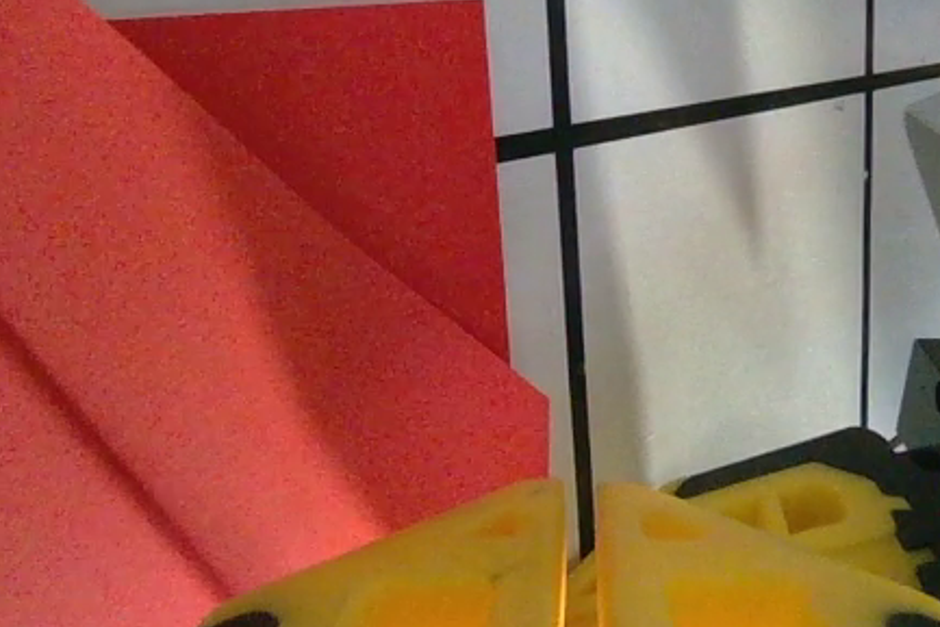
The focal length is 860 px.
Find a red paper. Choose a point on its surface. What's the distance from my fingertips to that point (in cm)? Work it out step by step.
Where the fingertips would meet: at (577, 521), depth ≈ 9.4 cm
Red paper: at (287, 398), depth ≈ 10.7 cm
Ahead = object depth − fingertip depth = 10.7 − 9.4 = 1.3 cm
Right of the fingertips ≈ -3.6 cm
Down from the fingertips ≈ -1.1 cm
Straight-line distance = √(ahead² + right² + down²) = √(1.3² + (-3.6)² + (-1.1)²) = 4.0 cm
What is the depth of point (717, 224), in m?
0.17
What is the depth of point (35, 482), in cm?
9.0
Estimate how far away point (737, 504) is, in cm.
14.6
